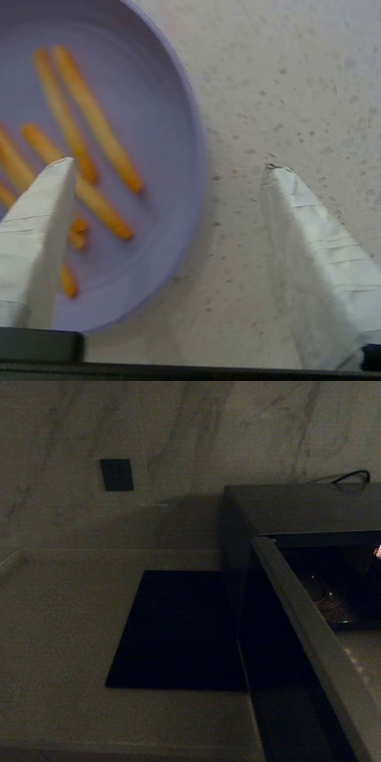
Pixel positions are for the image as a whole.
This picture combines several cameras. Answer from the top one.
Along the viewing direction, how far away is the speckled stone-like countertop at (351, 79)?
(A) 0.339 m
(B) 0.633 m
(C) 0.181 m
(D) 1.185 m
(C) 0.181 m
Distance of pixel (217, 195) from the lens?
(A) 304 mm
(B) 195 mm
(B) 195 mm
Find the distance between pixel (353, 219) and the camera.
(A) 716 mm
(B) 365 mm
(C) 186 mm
(C) 186 mm
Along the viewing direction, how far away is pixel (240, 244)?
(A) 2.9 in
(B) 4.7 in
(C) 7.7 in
(C) 7.7 in
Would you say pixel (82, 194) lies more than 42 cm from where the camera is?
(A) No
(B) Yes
(A) No
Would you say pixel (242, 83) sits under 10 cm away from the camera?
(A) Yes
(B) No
(B) No
